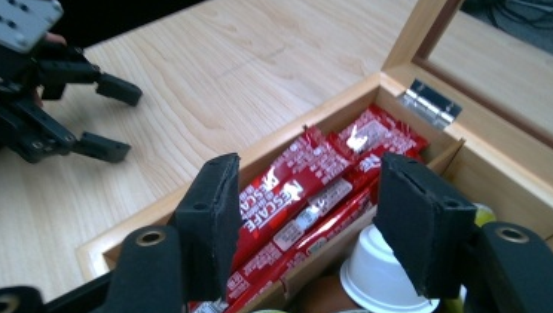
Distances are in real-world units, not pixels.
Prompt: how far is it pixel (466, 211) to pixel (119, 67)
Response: ~399 mm

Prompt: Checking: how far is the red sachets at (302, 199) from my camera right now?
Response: ~179 mm

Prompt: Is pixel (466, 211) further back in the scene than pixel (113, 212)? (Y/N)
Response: N

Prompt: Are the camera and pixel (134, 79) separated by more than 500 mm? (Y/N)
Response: N

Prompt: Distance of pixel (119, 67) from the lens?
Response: ~378 mm

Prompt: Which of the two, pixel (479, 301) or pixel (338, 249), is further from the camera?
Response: pixel (338, 249)

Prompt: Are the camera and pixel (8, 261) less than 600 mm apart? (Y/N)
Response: Y

